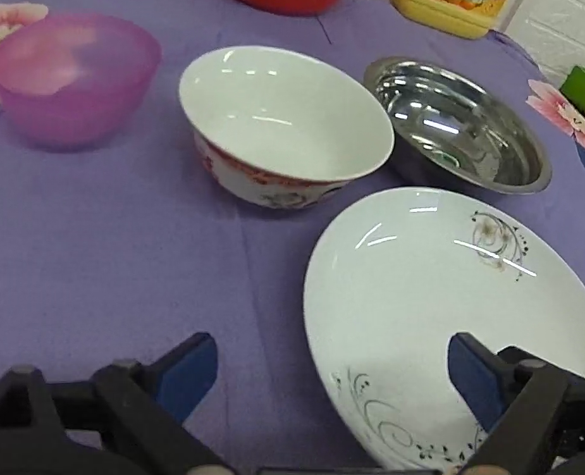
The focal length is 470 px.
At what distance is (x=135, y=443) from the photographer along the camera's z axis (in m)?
0.07

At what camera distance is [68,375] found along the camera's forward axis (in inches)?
6.58

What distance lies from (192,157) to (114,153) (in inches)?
1.79

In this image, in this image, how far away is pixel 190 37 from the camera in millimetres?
353

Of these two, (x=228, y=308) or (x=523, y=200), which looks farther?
(x=523, y=200)

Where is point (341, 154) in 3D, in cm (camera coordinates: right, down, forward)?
(2.8, -4.7, 26.3)

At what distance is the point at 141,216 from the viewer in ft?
0.75

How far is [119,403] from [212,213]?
16.6 cm

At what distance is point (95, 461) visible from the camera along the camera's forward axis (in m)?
0.06

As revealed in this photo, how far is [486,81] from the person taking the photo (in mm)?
473

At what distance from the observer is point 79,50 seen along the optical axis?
263 mm

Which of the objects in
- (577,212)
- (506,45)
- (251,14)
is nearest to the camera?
(577,212)

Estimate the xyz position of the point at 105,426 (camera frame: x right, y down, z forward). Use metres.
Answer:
(-0.041, 0.040, 0.089)

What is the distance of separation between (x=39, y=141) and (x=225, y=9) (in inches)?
9.72

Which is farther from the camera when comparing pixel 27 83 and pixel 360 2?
pixel 360 2

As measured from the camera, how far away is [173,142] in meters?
0.27

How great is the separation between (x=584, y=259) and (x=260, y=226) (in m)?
0.25

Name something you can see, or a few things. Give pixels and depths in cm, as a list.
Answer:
- white plate (437,306): 23.8 cm
- purple cloth (20,249): 19.4 cm
